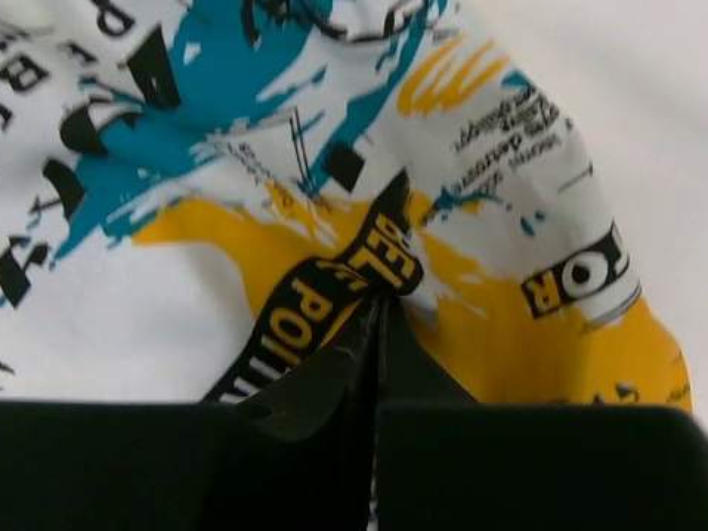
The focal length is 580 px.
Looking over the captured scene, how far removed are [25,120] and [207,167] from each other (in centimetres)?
4.1

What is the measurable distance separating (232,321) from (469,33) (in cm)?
9.4

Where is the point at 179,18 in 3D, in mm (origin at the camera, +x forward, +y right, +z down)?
(138, -41, -58)

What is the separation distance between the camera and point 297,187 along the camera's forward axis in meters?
0.150

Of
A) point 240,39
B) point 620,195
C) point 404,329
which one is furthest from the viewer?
point 620,195

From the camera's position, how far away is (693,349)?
0.190 meters

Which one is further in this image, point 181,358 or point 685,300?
point 685,300

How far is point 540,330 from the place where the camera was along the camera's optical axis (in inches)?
5.80

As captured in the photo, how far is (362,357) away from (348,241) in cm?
5.4

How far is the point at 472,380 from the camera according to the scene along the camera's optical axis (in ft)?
0.512

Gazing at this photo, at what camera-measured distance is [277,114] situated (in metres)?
0.144

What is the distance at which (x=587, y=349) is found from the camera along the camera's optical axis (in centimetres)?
14.2

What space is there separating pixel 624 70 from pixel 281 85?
0.346 feet

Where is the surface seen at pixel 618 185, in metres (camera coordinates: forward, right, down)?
(0.176, 0.083, -0.025)

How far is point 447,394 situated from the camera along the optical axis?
8.5 centimetres

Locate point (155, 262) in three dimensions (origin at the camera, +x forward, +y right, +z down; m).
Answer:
(0.150, -0.049, -0.001)

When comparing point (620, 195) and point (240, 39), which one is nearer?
point (240, 39)

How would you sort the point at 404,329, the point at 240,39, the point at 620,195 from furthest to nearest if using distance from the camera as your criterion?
the point at 620,195, the point at 240,39, the point at 404,329

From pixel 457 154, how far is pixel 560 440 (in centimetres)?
11.9

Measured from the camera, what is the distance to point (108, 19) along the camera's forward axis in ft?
0.450

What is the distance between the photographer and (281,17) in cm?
13.8

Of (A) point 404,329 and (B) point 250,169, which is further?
(B) point 250,169

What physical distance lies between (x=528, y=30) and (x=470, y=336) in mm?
90
